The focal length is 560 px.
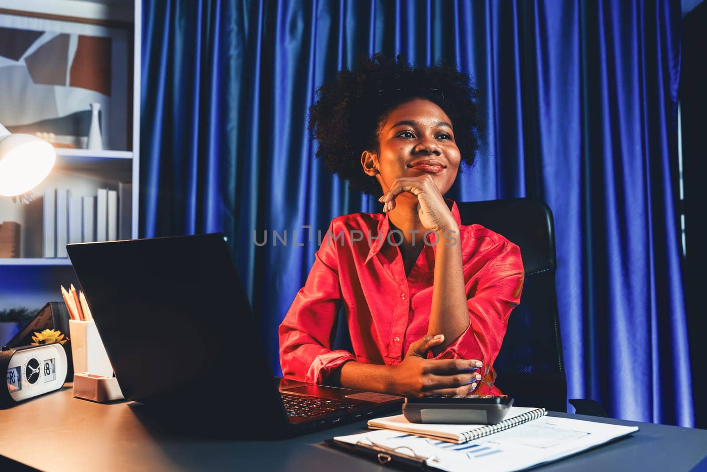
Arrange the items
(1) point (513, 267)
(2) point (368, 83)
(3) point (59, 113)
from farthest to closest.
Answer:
(3) point (59, 113) > (2) point (368, 83) > (1) point (513, 267)

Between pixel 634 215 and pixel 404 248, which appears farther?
pixel 634 215

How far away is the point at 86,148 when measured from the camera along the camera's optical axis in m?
1.96

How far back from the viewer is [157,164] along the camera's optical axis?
199 cm

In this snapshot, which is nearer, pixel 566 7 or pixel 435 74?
pixel 435 74

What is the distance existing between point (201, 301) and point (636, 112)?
1988 millimetres

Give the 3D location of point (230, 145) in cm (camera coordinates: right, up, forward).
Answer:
(-45, 33, 205)

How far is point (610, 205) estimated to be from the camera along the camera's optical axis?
6.82 feet

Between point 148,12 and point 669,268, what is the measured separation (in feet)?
6.96

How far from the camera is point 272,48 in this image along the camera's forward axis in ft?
6.82

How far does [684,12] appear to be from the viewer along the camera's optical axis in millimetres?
2195

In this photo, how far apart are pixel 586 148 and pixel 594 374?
2.79ft

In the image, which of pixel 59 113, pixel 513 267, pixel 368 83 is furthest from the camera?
pixel 59 113

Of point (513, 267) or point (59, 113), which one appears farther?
point (59, 113)

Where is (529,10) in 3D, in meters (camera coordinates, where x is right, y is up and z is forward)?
(0.68, 0.87, 2.15)

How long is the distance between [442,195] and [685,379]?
131cm

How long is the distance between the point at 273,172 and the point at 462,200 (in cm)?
71

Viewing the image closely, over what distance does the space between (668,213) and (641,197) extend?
0.12 metres

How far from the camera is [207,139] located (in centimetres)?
203

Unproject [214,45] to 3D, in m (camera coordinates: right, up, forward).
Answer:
(-0.50, 0.69, 2.03)

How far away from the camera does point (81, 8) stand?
2.05m

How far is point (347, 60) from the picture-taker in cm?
211

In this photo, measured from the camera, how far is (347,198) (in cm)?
211
